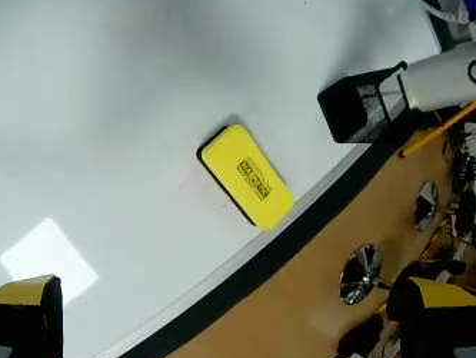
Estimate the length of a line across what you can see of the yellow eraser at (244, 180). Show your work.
Physical size ≈ 5.2 cm
Edges: (228, 193), (269, 161)
Apparent size = sqrt((269 - 228)^2 + (193 - 161)^2) = 52 px
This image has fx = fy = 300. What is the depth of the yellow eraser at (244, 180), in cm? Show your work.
Distance = focal length * physical size / apparent size = 300 * 5.2 / 52 = 30.0 cm
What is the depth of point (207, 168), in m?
0.280
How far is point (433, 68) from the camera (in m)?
0.219
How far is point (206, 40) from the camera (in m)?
0.298
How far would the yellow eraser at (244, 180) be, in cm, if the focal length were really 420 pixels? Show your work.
Distance = focal length * physical size / apparent size = 420 * 5.2 / 52 = 42.0 cm
